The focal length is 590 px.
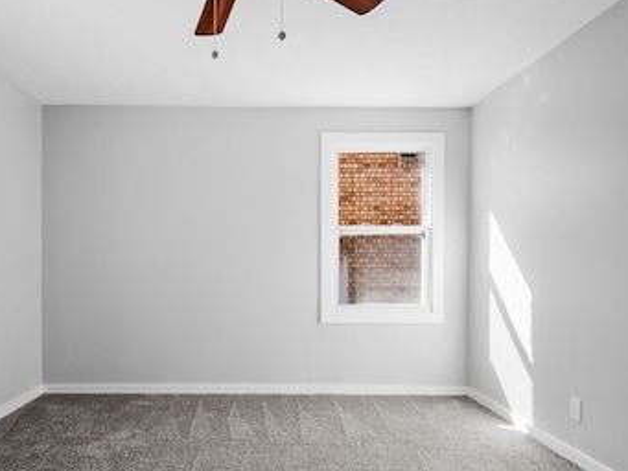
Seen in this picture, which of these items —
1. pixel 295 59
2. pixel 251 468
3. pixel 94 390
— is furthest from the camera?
pixel 94 390

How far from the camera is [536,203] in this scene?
382 centimetres

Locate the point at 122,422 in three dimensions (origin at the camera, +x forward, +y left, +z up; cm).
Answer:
(377, 129, -126)

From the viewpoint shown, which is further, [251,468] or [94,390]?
[94,390]

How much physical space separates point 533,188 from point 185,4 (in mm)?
2389

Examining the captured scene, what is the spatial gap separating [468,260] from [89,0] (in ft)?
11.3

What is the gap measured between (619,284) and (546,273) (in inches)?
26.7

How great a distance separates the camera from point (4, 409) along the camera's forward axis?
3858 millimetres

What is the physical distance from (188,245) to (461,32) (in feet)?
8.45

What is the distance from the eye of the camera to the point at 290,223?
4.84m

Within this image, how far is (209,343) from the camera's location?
186 inches

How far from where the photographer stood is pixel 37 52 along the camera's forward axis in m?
3.52

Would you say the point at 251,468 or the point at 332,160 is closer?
the point at 251,468

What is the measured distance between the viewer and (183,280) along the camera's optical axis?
4.73m

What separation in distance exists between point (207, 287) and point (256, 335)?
569 mm

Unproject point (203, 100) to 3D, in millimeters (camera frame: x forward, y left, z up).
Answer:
(4619, 886, 1065)

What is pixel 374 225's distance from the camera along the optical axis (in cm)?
500

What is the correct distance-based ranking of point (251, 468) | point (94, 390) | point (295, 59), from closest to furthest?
point (251, 468)
point (295, 59)
point (94, 390)

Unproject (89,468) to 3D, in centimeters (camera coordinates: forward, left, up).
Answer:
(290, 117, -122)

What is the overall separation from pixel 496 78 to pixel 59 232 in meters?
3.51

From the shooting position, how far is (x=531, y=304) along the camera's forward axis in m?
3.84

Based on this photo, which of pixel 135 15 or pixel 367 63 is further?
pixel 367 63

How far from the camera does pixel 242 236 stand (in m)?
4.80
